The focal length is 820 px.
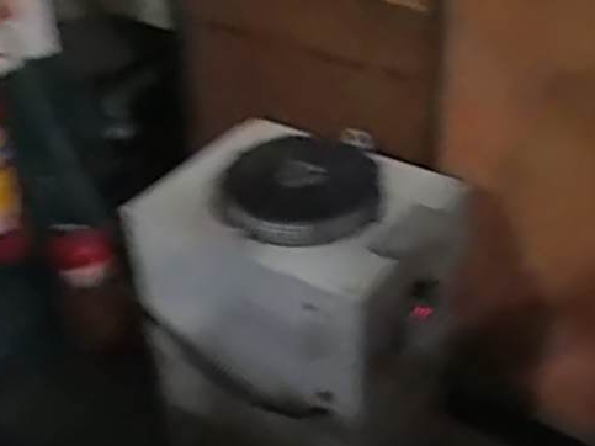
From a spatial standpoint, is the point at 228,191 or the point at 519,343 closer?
the point at 228,191

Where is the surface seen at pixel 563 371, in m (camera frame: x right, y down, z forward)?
(0.562, 0.313, 1.693)

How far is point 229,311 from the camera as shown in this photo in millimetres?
1359

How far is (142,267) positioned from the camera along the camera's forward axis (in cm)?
142.5

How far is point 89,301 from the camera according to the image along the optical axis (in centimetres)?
188.4

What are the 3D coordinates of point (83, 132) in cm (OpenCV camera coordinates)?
(-49.4, -20.7, 195.2)

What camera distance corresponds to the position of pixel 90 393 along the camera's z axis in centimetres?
190.0

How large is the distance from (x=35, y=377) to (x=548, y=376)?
1.143m

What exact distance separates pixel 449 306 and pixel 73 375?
0.880 meters

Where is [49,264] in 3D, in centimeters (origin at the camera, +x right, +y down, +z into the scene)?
(-55.7, 9.5, 189.0)

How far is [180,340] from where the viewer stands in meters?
1.500

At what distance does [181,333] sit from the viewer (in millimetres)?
1469

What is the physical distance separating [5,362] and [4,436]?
0.543 ft

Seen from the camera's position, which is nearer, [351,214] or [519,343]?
[351,214]

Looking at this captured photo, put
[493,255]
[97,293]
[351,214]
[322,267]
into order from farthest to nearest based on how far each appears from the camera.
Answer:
1. [97,293]
2. [493,255]
3. [351,214]
4. [322,267]

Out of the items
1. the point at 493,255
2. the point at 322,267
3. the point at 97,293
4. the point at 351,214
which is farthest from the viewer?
the point at 97,293

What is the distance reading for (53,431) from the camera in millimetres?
1882

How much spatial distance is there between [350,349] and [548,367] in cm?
61.0

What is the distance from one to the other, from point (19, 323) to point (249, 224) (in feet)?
2.574

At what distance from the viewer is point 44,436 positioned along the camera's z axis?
1.879 m

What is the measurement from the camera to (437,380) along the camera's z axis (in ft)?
5.666

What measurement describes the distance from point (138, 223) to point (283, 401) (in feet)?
1.297

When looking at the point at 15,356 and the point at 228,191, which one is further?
the point at 15,356
